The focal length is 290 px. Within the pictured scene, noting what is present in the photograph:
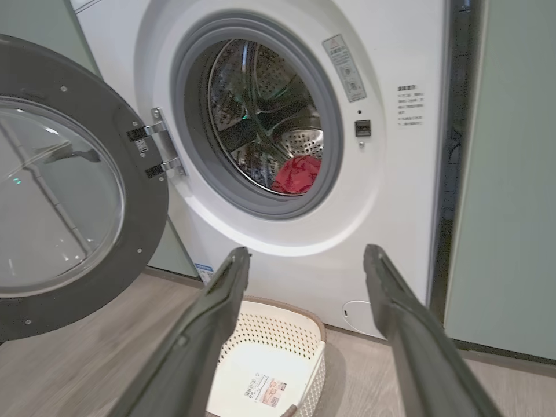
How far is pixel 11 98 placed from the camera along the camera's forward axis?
0.409 m

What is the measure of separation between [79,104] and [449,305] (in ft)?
2.304

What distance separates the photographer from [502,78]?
0.909 feet

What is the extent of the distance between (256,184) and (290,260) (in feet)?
0.640

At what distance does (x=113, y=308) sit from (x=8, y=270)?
609 mm

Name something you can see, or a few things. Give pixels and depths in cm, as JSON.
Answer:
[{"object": "open door", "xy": [33, 191], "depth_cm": 47.1}]

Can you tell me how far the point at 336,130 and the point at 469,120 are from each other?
172 mm

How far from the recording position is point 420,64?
0.987 ft

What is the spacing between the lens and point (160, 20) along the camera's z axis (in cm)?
44.9

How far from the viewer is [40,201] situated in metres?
0.480

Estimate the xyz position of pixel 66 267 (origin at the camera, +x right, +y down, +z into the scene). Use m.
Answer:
(-0.366, 0.104, 0.515)

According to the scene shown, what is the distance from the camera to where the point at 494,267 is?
0.393 m

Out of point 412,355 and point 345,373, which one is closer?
point 412,355

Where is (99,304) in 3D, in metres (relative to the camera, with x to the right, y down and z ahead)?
(-0.342, 0.185, 0.567)

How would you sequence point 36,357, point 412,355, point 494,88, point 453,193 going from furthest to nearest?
point 36,357 > point 453,193 > point 494,88 > point 412,355

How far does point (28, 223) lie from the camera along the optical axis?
47.2 cm

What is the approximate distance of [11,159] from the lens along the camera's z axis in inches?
17.35

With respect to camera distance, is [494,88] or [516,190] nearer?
[494,88]
